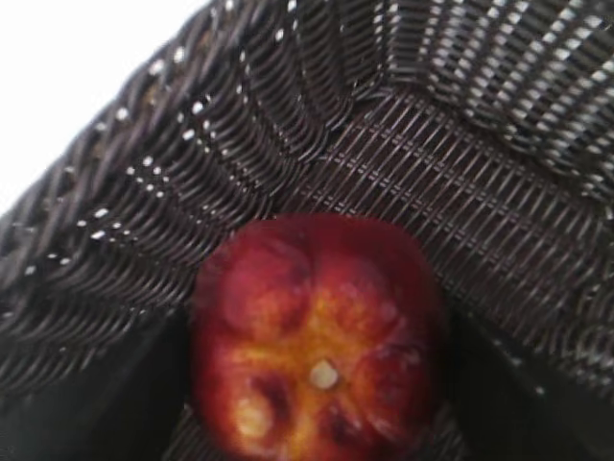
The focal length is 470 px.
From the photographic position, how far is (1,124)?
24.6cm

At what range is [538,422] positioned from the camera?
0.250 ft

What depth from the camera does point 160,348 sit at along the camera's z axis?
0.10 m

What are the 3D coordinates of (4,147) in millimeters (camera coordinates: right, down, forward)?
(-154, -34, 243)

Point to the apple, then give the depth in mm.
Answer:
[317,337], 99 mm

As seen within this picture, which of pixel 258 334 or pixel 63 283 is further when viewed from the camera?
pixel 63 283

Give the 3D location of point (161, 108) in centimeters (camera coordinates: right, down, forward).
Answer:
(-4.0, -2.9, 13.0)

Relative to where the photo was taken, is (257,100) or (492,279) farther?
(492,279)

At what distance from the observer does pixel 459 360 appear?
0.11 metres

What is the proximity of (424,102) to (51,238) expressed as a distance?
0.552 ft

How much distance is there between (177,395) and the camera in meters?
0.11

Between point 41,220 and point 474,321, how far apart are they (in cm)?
11.2

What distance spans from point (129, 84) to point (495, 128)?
0.16 m

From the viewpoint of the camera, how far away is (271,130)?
0.577 feet

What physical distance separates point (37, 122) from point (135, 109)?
0.15 m

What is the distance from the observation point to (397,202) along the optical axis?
8.34 inches

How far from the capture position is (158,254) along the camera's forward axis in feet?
0.55

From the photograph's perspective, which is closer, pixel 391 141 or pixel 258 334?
pixel 258 334
